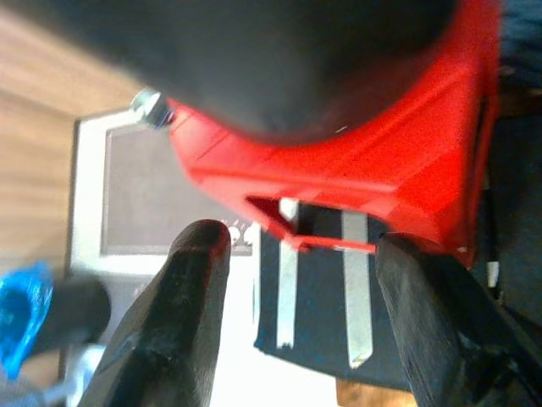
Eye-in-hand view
pixel x=191, y=269 camera distance (inches): 2.7
depth reading for pixel x=372, y=187 (inches): 11.0
depth reading for pixel x=408, y=165 (inches): 10.6
pixel x=406, y=336 observed depth (inches): 3.1
d(pixel x=432, y=330, pixel x=406, y=336) (inches): 0.5
measured depth of pixel x=218, y=237 (inches): 3.3
camera range to pixel x=428, y=293 (inches): 2.7
pixel x=432, y=330 range from camera (inches): 2.7
